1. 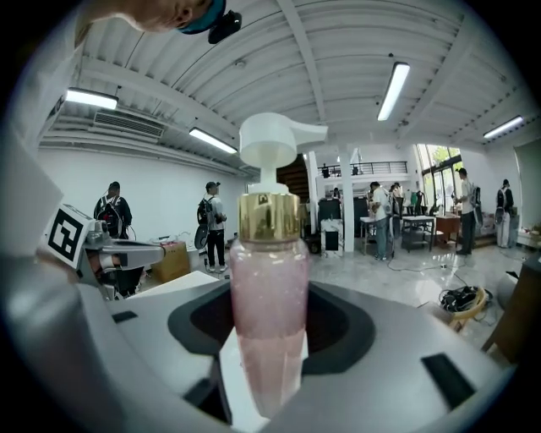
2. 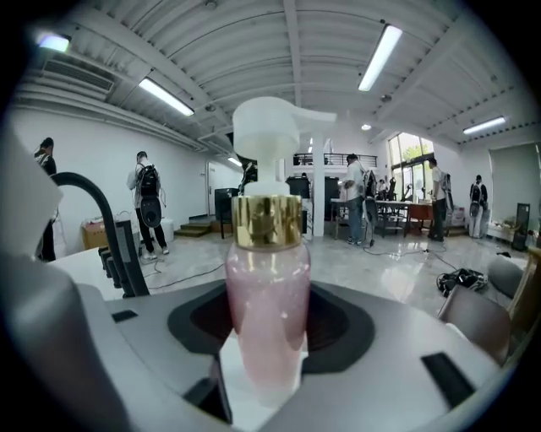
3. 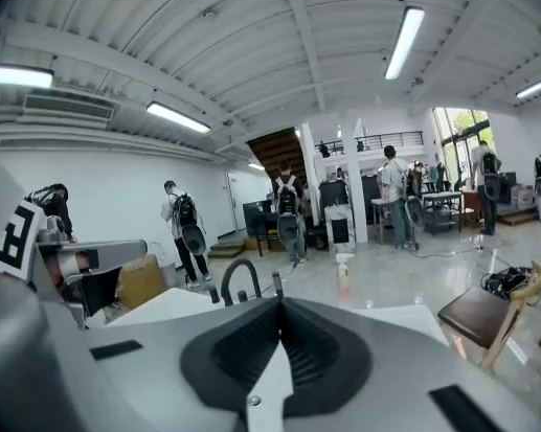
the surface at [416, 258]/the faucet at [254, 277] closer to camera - the faucet at [254, 277]
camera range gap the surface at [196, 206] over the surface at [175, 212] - 5.6ft
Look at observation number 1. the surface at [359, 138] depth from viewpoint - 8.0ft
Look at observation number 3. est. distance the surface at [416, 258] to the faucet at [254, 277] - 7.9ft
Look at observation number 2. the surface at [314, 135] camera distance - 7.9ft
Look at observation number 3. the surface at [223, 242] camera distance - 14.0ft
